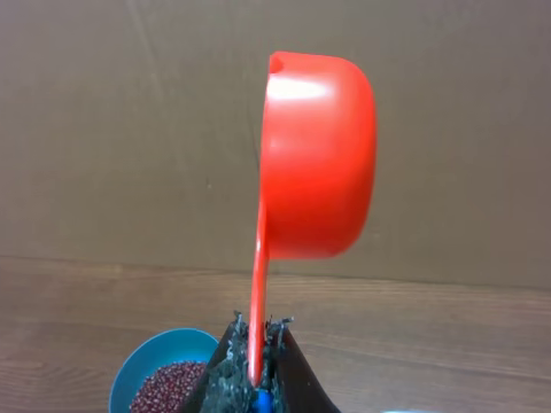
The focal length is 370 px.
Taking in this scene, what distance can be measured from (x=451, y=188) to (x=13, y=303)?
3.056 ft

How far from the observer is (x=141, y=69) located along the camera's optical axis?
0.563 m

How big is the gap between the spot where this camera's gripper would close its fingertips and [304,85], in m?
0.067

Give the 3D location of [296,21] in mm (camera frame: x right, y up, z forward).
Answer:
(27, 240, 480)

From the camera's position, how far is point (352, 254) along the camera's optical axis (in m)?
0.703

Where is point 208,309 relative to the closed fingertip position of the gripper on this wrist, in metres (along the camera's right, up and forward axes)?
(-0.130, -0.168, 0.637)

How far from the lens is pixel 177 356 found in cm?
58.7

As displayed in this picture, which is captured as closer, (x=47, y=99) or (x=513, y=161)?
(x=513, y=161)

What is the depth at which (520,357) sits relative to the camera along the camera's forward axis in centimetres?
57.5

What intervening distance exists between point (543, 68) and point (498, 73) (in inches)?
1.89

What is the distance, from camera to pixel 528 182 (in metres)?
0.548

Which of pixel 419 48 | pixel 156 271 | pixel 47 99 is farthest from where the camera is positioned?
pixel 156 271

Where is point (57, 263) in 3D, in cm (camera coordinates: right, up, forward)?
(-54.2, -14.2, 91.0)

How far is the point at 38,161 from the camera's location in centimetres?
72.2

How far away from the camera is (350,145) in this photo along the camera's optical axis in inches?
3.69

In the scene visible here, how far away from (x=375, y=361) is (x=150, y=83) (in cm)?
56.8

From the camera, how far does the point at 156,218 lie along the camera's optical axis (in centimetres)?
75.2

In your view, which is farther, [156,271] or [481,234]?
[156,271]

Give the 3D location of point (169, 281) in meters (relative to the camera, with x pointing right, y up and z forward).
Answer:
(-0.232, -0.164, 0.809)

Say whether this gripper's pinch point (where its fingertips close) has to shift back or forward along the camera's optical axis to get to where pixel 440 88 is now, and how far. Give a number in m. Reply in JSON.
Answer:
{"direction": "forward", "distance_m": 0.400}

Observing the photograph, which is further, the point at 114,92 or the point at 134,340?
the point at 134,340

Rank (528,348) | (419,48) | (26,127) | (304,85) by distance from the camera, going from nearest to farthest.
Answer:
(304,85), (419,48), (528,348), (26,127)

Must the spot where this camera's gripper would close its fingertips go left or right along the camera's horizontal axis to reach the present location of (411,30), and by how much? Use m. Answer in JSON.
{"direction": "right", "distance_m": 0.171}

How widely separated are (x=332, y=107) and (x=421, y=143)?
1.631ft

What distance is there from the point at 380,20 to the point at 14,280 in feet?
3.165

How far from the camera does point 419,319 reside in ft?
2.136

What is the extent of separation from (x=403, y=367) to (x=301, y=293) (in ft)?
0.741
